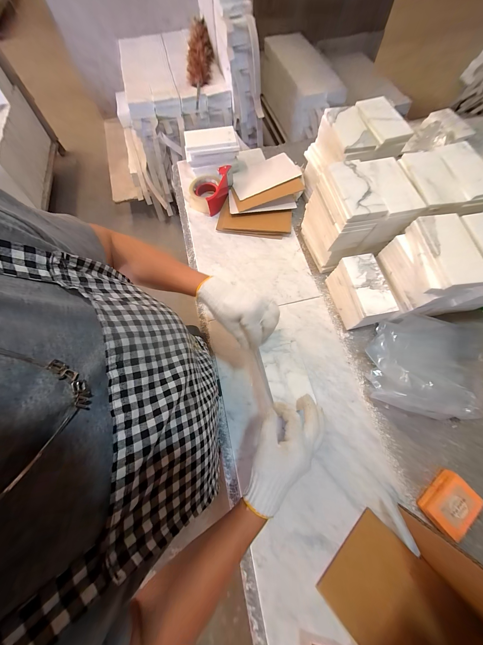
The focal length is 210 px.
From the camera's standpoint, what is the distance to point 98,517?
5.13 inches

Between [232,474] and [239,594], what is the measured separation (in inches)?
41.16

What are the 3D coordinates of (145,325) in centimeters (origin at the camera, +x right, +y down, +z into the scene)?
(-9.4, 0.3, 20.1)

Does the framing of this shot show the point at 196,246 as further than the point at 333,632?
Yes

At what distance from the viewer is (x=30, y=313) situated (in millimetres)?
143

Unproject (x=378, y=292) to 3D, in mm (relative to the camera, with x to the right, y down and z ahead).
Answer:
(303, -66, 455)

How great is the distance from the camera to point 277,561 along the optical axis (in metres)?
0.37

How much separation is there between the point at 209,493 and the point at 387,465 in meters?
0.41

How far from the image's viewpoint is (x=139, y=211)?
1621mm

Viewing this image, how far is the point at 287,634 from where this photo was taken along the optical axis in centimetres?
33.9

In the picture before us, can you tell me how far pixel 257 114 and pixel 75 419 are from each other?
5.580 feet

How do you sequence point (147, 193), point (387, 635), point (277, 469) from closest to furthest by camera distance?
point (277, 469), point (387, 635), point (147, 193)

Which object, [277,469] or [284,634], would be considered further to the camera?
[284,634]

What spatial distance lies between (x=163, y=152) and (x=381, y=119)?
4.536 ft

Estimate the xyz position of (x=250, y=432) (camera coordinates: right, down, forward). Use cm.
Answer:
(1.9, 23.5, 43.7)

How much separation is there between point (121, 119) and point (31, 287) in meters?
2.34

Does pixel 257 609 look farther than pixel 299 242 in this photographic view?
No

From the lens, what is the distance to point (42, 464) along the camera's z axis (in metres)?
0.12

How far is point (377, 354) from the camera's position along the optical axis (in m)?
0.48

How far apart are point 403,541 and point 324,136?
897mm

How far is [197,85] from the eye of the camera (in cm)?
124.3

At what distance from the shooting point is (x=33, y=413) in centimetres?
12.3

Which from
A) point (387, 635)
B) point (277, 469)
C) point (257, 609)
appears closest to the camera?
point (277, 469)
